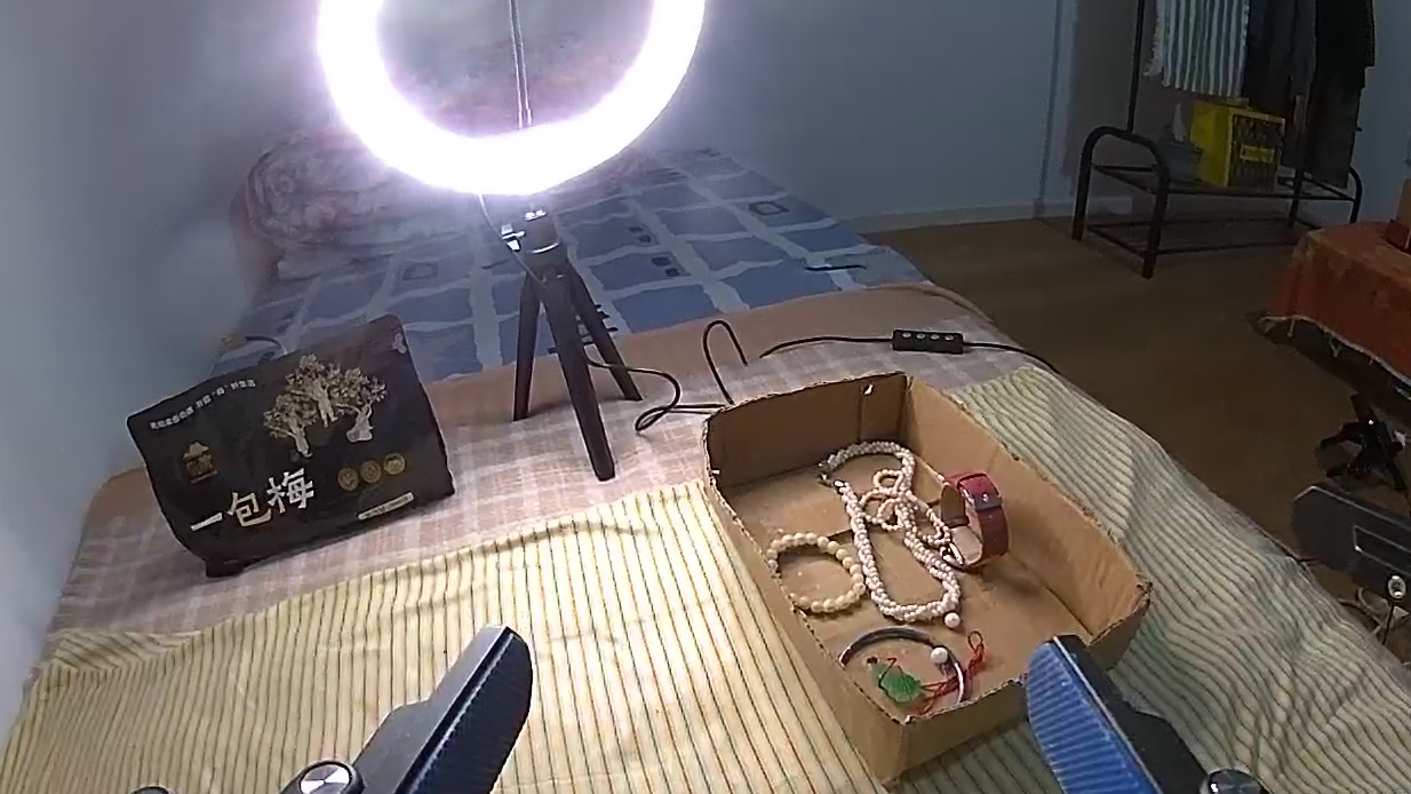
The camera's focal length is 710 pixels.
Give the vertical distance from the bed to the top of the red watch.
The top of the red watch is 6.1 cm above the bed.
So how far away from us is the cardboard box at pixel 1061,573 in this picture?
The cardboard box at pixel 1061,573 has a depth from the camera of 40.0 cm.
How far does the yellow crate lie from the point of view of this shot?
The distance between the lens and the yellow crate is 173.8 cm.
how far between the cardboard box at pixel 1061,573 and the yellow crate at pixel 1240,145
The segment joining the cardboard box at pixel 1061,573 and the yellow crate at pixel 1240,145 has a length of 215.6 cm.
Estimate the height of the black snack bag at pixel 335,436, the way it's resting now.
The black snack bag at pixel 335,436 stands 13.3 cm high.
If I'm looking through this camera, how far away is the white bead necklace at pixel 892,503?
The distance from the camera to the white bead necklace at pixel 892,503 is 46.9 cm.
